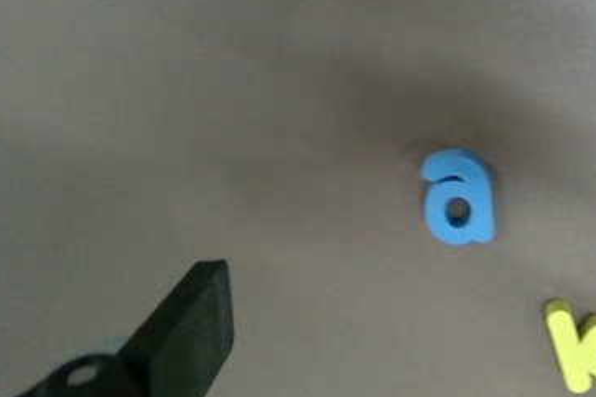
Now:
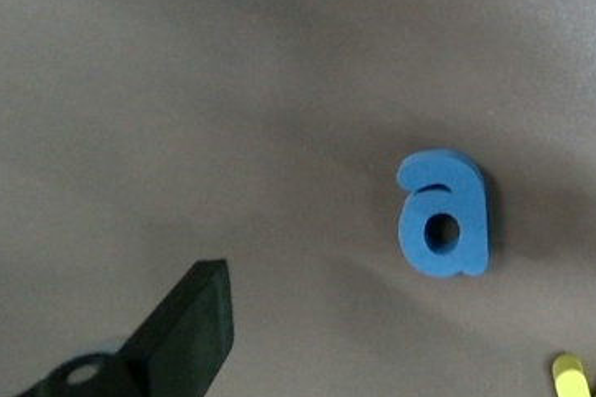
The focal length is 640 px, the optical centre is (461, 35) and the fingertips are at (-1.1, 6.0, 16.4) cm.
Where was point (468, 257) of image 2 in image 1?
[478, 229]
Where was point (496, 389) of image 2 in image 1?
[504, 327]
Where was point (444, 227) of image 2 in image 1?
[459, 207]
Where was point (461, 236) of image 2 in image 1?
[473, 214]
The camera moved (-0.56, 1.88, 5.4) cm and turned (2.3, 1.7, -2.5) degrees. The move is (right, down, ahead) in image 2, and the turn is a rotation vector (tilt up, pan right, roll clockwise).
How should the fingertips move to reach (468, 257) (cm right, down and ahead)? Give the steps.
Same point in image 1: (478, 229)
Lens distortion: small
Without the rotation = (478, 229) rotated by (-2.3, -1.7, 2.5) degrees = (450, 258)
Parallax in x = 450 − 468 = -18 px
Pixels from centre = 450 − 461 = -11 px
Depth = (focal length × move right − pixels from centre × move ahead) ÷ parallax = (640 × (-0.56) − (-11) × 5.4) ÷ (-18) = (-358.4 − (-59.4)) ÷ (-18) = -299 ÷ (-18) = 16.6 cm
Right of the camera = (x − centre x) × depth ÷ focal length = (468 − 461) × 16.6 ÷ 640 = 0.2 cm
Down from the camera = (y − centre y) × depth ÷ focal length = (257 − 35) × 16.6 ÷ 640 = 5.8 cm
From the fingertips = (right, down, depth) − fingertips = (0.2, 5.8, 16.6) − (-1.1, 6.0, 16.4) = (1.3, -0.2, 0.2) cm
Between the fingers? yes
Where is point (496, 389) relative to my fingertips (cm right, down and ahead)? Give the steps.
Same point in image 1: (504, 327)
Lens distortion: small
Without the rotation = (504, 327) rotated by (-2.3, -1.7, 2.5) degrees = (472, 359)
Parallax in y = 359 − 389 = -30 px
Pixels from centre = 359 − 35 = 324 px
Depth = (focal length × move down − pixels from centre × move ahead) ÷ parallax = (640 × 1.88 − 324 × 5.4) ÷ (-30) = (1203.2 − 1749.6) ÷ (-30) = -546.4 ÷ (-30) = 18.2 cm
Right of the camera = (x − centre x) × depth ÷ focal length = (496 − 461) × 18.2 ÷ 640 = 1.0 cm
Down from the camera = (y − centre y) × depth ÷ focal length = (389 − 35) × 18.2 ÷ 640 = 10.1 cm
From the fingertips = (right, down, depth) − fingertips = (1.0, 10.1, 18.2) − (-1.1, 6.0, 16.4) = (2.1, 4.1, 1.8) cm
Between the fingers? no
